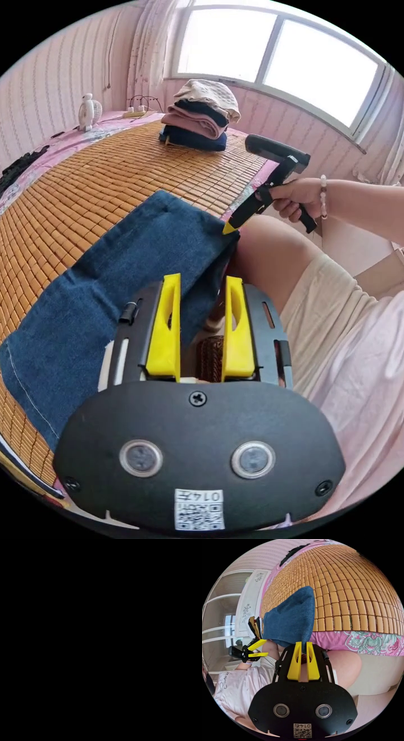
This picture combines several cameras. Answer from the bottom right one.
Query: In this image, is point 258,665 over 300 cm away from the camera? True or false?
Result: False
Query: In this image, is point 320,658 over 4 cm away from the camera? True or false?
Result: True
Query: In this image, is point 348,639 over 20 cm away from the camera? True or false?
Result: False
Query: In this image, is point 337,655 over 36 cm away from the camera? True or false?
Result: False
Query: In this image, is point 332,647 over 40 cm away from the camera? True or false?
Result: False
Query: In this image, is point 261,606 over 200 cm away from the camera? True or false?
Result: False
